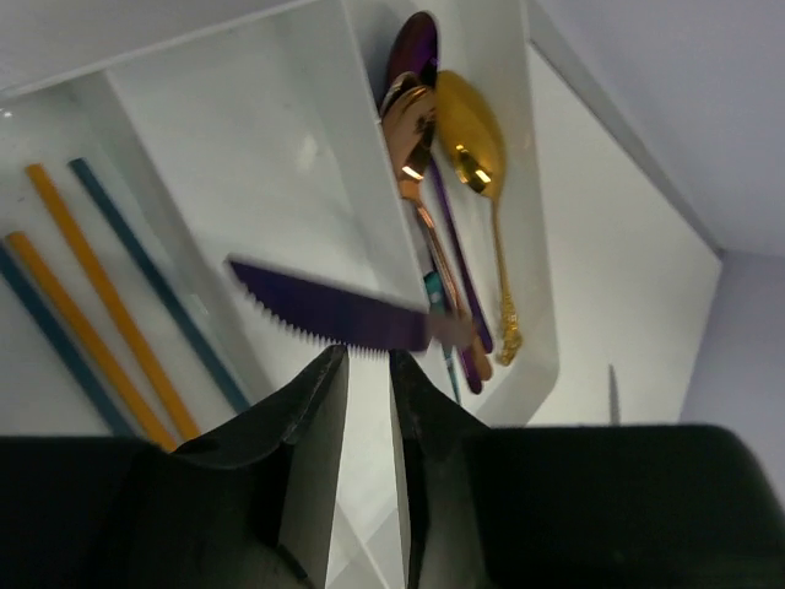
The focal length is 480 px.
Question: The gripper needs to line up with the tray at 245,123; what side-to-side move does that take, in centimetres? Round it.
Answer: About 5 centimetres left, I think.

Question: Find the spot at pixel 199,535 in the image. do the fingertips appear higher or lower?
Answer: In the image, the fingertips appear higher than the spot at pixel 199,535.

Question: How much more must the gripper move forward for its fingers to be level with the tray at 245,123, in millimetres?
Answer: Around 77 millimetres to go.

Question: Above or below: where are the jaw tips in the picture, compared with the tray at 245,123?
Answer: The jaw tips appear below the tray at 245,123 in the picture.

